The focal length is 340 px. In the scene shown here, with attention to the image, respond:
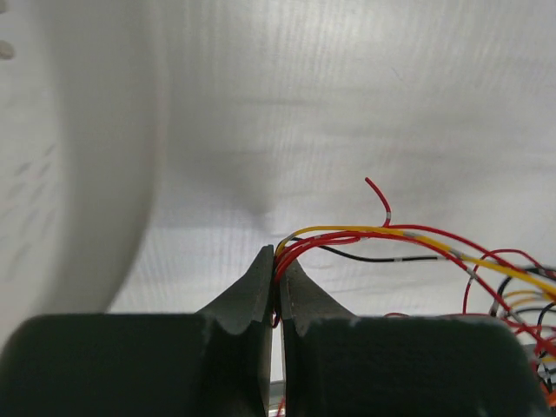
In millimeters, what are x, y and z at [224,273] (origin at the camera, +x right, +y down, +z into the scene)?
(-24, 28, 173)

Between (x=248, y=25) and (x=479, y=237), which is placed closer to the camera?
(x=248, y=25)

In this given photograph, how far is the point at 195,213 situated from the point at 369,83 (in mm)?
90

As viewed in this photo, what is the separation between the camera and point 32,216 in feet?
0.453

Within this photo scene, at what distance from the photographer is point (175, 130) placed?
0.417ft

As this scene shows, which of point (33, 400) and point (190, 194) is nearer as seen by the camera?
point (33, 400)

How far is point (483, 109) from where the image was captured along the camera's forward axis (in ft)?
0.467

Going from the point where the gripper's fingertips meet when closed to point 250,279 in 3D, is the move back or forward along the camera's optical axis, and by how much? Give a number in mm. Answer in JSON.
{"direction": "back", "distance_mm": 48}

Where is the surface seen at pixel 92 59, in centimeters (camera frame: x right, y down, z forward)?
(-5.8, -5.2, 10.9)

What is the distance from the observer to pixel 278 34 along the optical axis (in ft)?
0.374

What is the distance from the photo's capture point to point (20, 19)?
0.321ft

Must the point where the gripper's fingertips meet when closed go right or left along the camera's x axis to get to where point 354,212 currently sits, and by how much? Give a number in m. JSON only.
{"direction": "right", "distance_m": 0.042}

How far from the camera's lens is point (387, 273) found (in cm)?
19.3

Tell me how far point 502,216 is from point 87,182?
20.7 cm

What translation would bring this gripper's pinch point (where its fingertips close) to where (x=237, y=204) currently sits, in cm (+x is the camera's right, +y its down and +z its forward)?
(-1.4, -2.3, 0.1)

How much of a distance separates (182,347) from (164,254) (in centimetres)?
13.8

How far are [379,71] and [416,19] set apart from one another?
2.1 centimetres

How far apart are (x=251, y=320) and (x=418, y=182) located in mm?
122

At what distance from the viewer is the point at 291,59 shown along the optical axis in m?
0.119

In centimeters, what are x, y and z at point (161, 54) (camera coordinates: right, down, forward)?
(-3.7, -5.5, 11.2)

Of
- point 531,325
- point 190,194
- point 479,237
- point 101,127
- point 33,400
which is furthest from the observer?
point 531,325

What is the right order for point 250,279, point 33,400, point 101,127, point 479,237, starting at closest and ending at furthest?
point 33,400 < point 250,279 < point 101,127 < point 479,237

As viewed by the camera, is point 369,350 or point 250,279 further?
point 250,279

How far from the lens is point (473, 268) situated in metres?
0.200

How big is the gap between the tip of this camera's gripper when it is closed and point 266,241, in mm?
17

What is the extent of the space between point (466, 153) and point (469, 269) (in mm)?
77

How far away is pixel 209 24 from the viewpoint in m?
0.109
